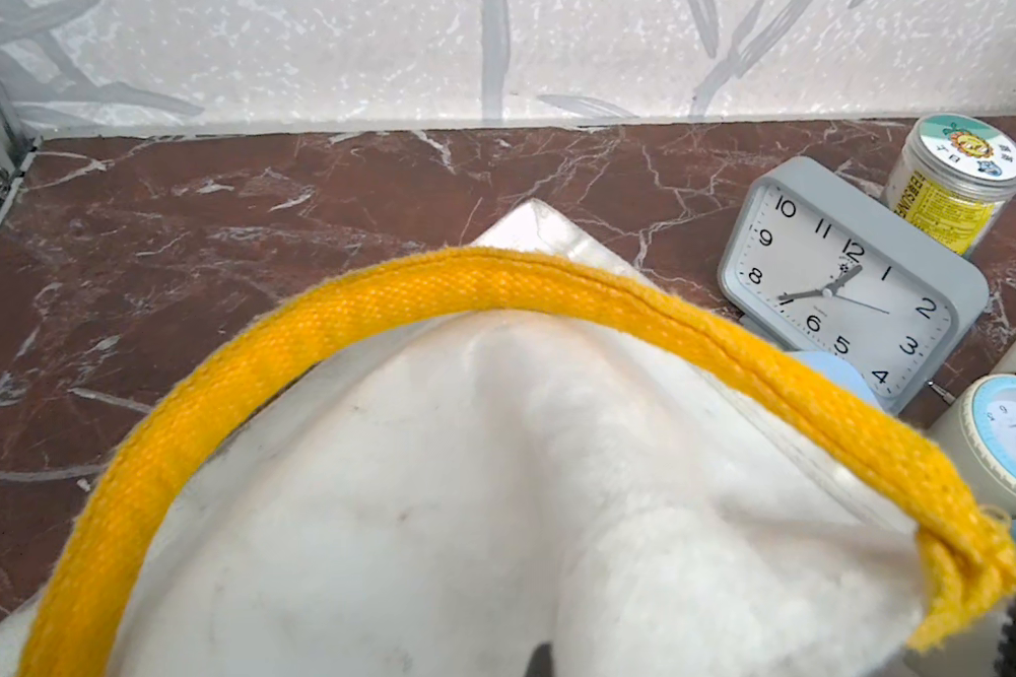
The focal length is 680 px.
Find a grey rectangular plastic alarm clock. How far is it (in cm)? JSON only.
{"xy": [836, 277], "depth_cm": 43.7}
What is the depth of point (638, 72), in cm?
63.9
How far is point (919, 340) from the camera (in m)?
0.410
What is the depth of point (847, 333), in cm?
44.7
